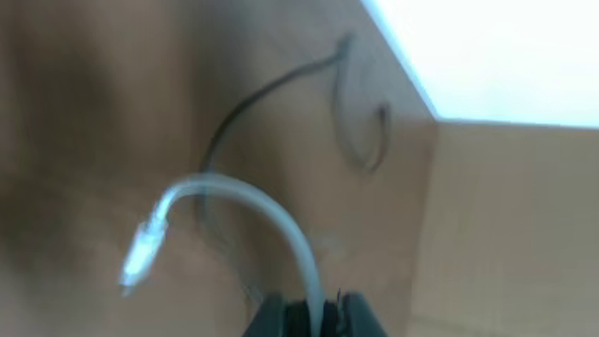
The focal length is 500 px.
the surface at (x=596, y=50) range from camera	67 cm
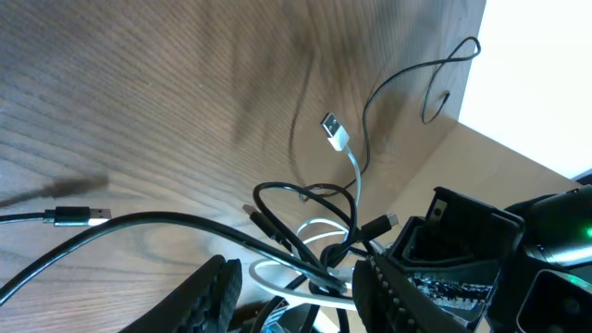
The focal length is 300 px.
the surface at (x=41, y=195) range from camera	18 cm
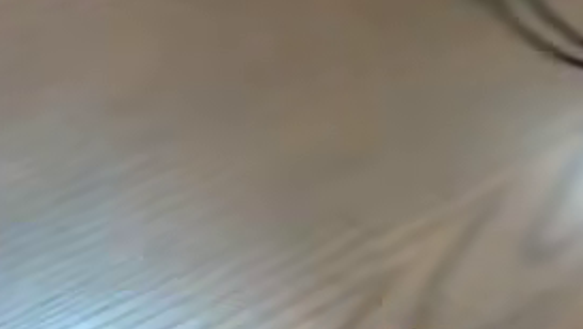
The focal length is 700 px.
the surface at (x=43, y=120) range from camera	25 cm
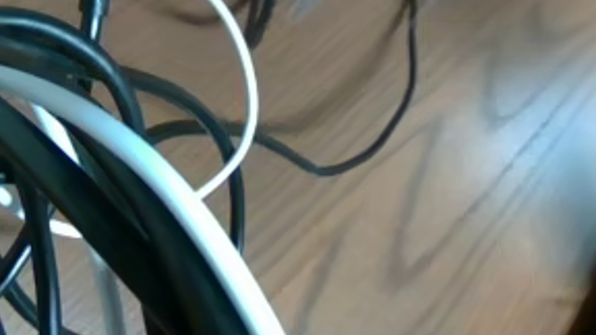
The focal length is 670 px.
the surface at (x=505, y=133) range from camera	46 cm
